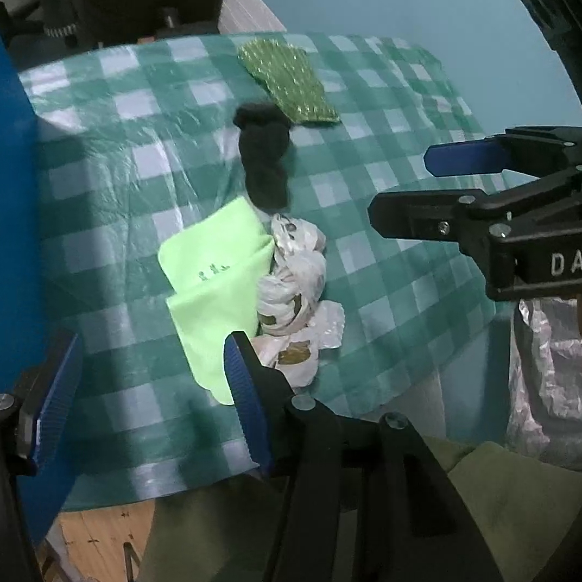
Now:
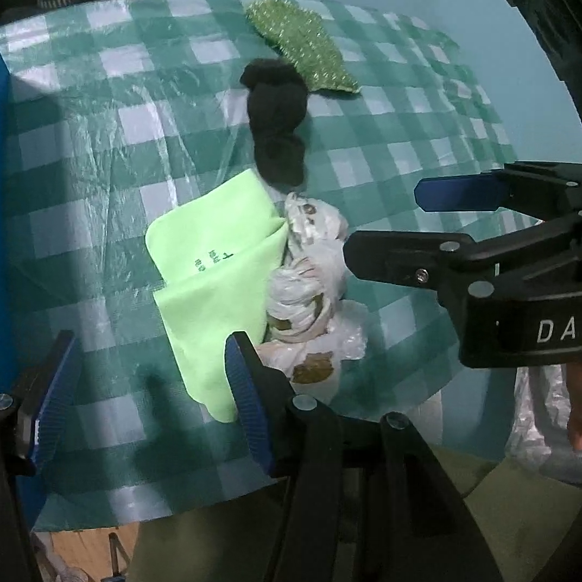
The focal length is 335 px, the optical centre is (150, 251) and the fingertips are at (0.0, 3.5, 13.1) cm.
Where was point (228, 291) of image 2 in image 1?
[226, 296]
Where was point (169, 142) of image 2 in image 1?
[175, 176]
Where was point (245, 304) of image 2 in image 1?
[240, 307]
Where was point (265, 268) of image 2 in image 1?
[256, 276]
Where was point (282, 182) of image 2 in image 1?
[268, 205]
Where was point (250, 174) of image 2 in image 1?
[242, 200]
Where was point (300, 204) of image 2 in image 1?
[283, 223]
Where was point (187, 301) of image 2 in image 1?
[193, 304]
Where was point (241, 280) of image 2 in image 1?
[237, 287]
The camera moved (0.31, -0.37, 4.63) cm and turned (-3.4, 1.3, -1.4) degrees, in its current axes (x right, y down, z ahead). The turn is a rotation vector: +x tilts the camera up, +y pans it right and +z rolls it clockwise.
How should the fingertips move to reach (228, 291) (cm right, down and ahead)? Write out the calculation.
In image 1: (226, 296)
Lens distortion: small
Corrected for the turn = (226, 296) rotated by (3.4, -1.3, 1.4) degrees = (217, 277)
Disparity in y = 277 - 291 = -14 px
Pixels from centre = 277 - 251 = 26 px
Depth = (focal length * move down - pixels from centre * move ahead) / disparity = (335 * (-0.37) - 26 * 4.63) / (-14) = (-123.95 - 120.38) / (-14) = -244.33 / (-14) = 17.5 cm
Right of the camera = (x - centre x) * depth / focal length = (228 - 150) * 17.5 / 335 = 4.1 cm
Down from the camera = (y - centre y) * depth / focal length = (291 - 251) * 17.5 / 335 = 2.1 cm
Offset = (right, down, depth) - fingertips = (4.1, 2.1, 17.5) - (0.0, 3.5, 13.1) = (4.1, -1.4, 4.4) cm
Would closing now pinch that exact spot? no
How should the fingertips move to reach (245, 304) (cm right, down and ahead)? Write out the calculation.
In image 1: (240, 307)
Lens distortion: small
Corrected for the turn = (240, 307) rotated by (3.4, -1.3, 1.4) degrees = (230, 289)
Disparity in x = 230 - 245 = -15 px
Pixels from centre = 230 - 150 = 80 px
Depth = (focal length * move right - pixels from centre * move ahead) / disparity = (335 * 0.31 - 80 * 4.63) / (-15) = (103.85 - 370.4) / (-15) = -266.55 / (-15) = 17.8 cm
Right of the camera ≈ 5.2 cm
Down from the camera ≈ 2.9 cm
Offset = (right, down, depth) - fingertips = (5.2, 2.9, 17.8) - (0.0, 3.5, 13.1) = (5.2, -0.6, 4.7) cm
Would closing now pinch that exact spot? no
